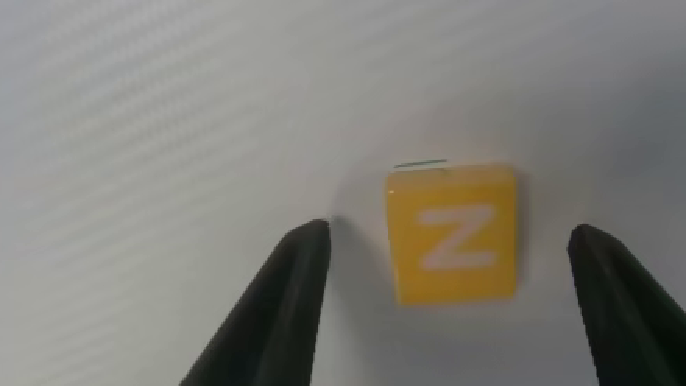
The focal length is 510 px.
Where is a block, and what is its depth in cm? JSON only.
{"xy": [449, 203], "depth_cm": 11.2}
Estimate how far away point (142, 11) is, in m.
0.108
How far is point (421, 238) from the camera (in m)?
0.116
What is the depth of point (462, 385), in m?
0.151
